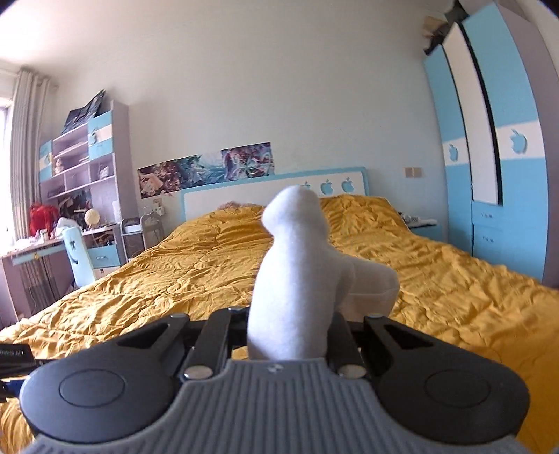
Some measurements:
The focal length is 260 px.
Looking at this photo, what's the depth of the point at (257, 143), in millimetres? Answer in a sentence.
Relative to the camera, the point at (257, 143) sits at a depth of 2057mm.
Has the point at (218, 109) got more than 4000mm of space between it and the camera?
nope
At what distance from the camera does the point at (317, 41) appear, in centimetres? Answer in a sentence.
Seen from the camera, the point at (317, 41) lies at a depth of 186.4cm.
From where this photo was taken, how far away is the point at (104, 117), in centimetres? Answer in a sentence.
The point at (104, 117) sits 176.6cm from the camera.
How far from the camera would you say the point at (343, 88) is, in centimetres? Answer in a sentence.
The distance between the lens and the point at (343, 88) is 194.2cm.
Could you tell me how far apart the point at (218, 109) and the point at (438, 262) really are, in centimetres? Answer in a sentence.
The distance from the point at (218, 109) to the point at (438, 262) is 200.4cm.
